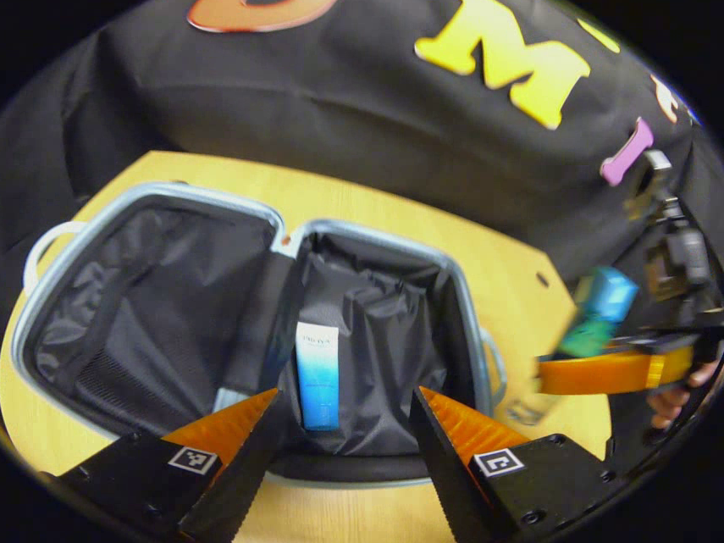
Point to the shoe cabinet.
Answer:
no shoe cabinet in view
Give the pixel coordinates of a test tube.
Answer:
not in frame
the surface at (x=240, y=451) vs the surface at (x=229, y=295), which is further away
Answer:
the surface at (x=229, y=295)
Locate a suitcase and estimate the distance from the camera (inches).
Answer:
(x=156, y=229), 10.3 in
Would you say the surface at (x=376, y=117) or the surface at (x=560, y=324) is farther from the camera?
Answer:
the surface at (x=560, y=324)
